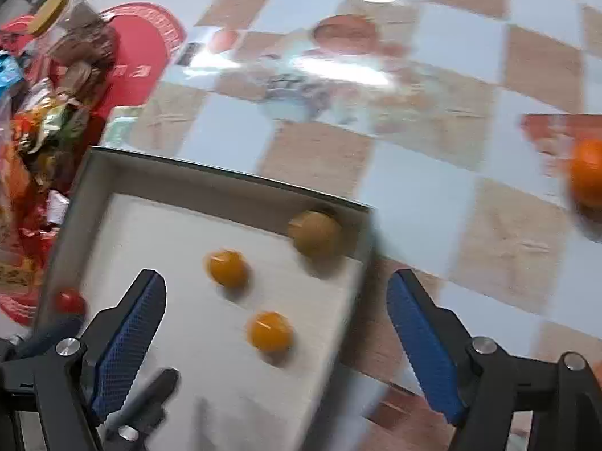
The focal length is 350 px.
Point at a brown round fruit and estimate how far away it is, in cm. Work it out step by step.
Pixel: (313, 233)
Opposite edges: (288, 230), (340, 239)
Span in pixels = sqrt((340 - 288)^2 + (239 - 230)^2) = 53 px
Physical span ≈ 2.7 cm
Distance = focal length * physical span / span in pixels = 350 * 2.7 / 53 = 17.8 cm
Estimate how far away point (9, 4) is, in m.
2.493
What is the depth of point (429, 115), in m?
0.197
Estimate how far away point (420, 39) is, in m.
0.216
